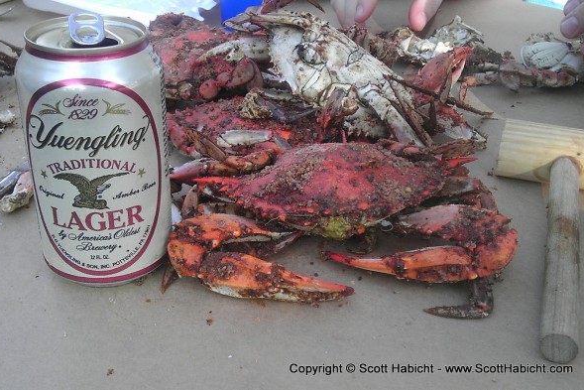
> Camera distance of the beer can located at (96, 146)? Tell me briefly.
Maybe 33.8 centimetres.
> distance from camera to the wooden mallet located at (562, 220)? Answer in a sentence.
It's about 40.8 centimetres away.
> Which of these is closer to the viewer: the point at (302, 53) or the can lid? Tell me briefly.
The can lid, it seems.
> Report the depth value at the steamed crab located at (343, 212). Tell me briefly.
About 38.2 centimetres.
